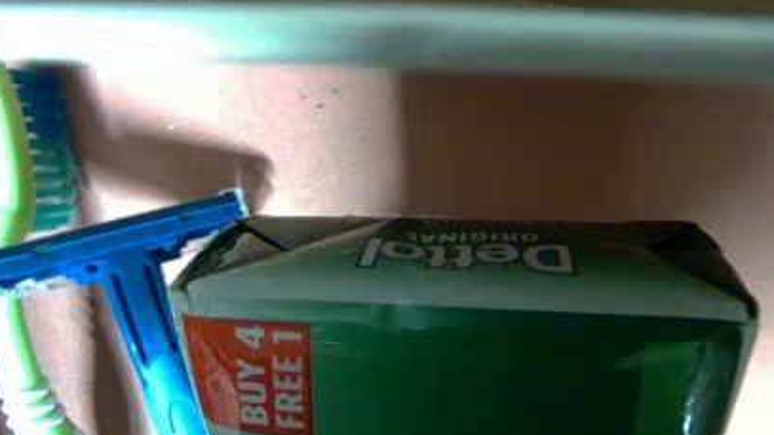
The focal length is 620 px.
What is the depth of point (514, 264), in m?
0.061
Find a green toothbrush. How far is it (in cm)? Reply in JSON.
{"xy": [16, 327], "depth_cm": 10.6}
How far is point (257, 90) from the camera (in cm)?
11.0
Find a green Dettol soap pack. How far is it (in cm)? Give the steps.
Location: (463, 424)
Opposite edges: (206, 423), (725, 423)
Size in the image = 725 − 206 = 519 px
True size ≈ 5.0 cm
Depth = focal length × true size ÷ size in the image = 620 × 5.0 ÷ 519 = 6.0 cm
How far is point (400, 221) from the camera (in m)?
0.075
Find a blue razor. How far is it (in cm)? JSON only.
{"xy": [139, 308], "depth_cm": 10.1}
